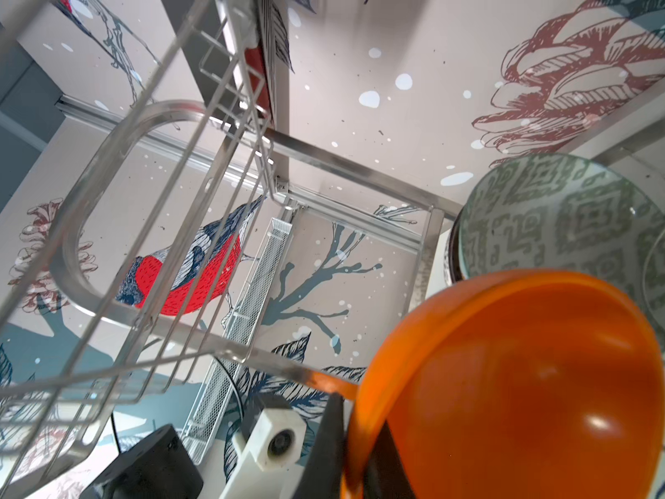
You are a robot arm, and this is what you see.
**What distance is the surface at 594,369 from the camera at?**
approximately 4.1 in

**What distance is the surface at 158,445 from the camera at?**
approximately 9.9 in

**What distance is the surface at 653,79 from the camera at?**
approximately 9.6 in

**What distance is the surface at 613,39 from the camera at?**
approximately 9.3 in

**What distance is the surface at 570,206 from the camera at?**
approximately 6.9 in

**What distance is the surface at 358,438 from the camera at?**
approximately 2.7 in

